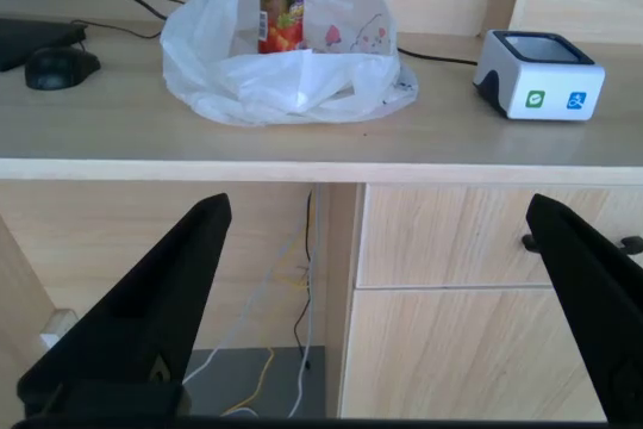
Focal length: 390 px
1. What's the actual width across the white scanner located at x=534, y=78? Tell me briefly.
Maybe 5.1 inches.
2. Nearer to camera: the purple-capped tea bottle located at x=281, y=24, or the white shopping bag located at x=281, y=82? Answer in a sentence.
It looks like the white shopping bag is nearer.
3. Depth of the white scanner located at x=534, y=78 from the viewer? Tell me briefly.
About 15.0 inches.
